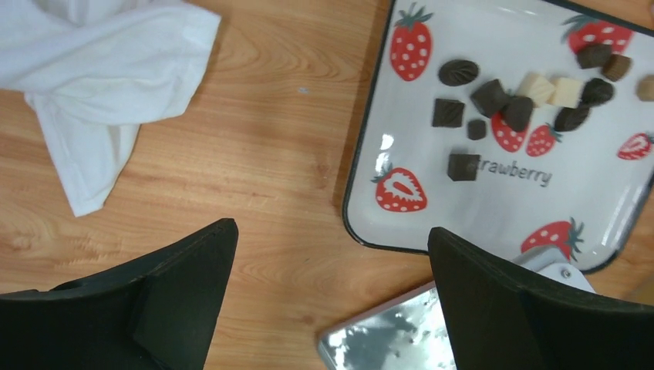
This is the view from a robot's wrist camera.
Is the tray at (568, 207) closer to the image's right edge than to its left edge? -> yes
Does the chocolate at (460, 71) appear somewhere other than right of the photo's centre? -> no
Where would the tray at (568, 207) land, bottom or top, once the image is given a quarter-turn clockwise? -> bottom
